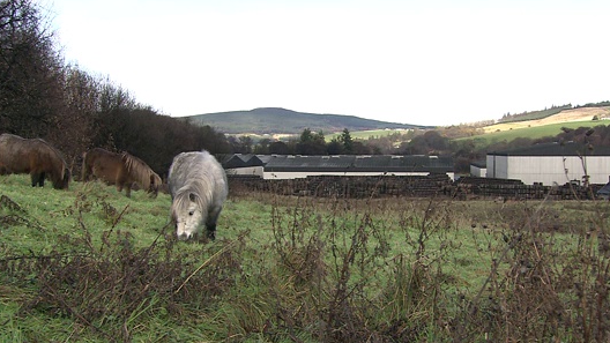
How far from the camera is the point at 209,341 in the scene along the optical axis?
4.10 m

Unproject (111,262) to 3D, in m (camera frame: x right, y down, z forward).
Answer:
(-1.72, 0.81, 4.49)

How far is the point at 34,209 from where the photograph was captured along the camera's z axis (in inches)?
282

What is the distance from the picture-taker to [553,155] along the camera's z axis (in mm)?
62088

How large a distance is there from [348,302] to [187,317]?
4.58 feet

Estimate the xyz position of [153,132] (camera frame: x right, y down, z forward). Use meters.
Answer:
(-13.84, -3.57, 46.03)

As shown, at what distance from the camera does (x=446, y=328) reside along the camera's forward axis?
4.12m

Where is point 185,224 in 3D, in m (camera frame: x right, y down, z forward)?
(-1.78, 0.79, 7.53)

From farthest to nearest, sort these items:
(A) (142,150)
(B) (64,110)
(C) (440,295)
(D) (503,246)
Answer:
(A) (142,150)
(B) (64,110)
(D) (503,246)
(C) (440,295)

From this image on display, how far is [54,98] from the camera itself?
27.9 meters

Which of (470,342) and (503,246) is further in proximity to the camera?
(503,246)

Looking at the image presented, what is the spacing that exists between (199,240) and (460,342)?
15.3 feet

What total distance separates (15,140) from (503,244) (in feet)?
37.0

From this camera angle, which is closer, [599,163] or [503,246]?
[503,246]

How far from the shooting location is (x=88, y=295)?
406 centimetres

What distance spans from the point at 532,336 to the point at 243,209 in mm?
11103

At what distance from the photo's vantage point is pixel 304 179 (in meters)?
43.5

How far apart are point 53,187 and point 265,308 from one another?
31.3ft

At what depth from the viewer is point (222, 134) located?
6989 cm

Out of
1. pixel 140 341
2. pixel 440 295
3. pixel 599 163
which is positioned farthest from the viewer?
pixel 599 163

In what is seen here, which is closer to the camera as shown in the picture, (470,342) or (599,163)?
(470,342)

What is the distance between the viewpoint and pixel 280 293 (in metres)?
4.98

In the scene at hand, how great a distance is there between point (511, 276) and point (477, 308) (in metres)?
0.41
